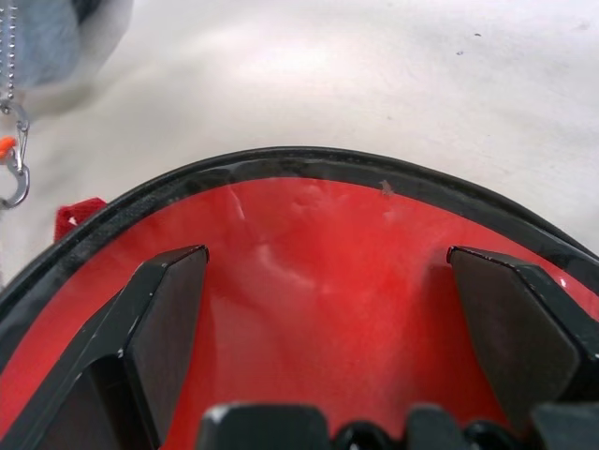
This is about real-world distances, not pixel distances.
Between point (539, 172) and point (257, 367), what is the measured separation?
0.12 metres

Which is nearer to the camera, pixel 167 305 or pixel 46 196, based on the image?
pixel 167 305

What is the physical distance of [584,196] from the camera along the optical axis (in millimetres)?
125

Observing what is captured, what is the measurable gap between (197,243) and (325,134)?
2.91 inches

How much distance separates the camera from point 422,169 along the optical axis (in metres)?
0.12

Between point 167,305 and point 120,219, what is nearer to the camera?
point 167,305

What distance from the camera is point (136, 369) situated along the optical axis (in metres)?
0.06

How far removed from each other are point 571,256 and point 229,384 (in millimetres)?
99

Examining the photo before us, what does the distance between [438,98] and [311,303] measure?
110 mm

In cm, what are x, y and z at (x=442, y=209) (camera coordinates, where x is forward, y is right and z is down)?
(11.5, 4.5, -0.5)

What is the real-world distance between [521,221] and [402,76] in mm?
93

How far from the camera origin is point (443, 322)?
98 mm

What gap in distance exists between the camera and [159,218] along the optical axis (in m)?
0.12

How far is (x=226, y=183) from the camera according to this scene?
0.12 meters

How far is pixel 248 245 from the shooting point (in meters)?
0.11

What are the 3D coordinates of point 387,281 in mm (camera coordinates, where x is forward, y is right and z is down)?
(105, 25, 16)

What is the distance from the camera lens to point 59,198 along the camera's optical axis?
15.0cm

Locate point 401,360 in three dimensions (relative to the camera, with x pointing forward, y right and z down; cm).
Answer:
(9.4, 2.6, 3.4)

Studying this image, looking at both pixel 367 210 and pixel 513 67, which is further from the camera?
pixel 513 67

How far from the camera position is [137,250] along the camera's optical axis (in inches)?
4.50

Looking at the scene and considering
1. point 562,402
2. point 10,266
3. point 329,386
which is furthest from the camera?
point 10,266

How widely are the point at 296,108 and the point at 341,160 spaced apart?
0.06 m

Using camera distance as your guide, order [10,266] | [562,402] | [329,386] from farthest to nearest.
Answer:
[10,266] > [329,386] > [562,402]
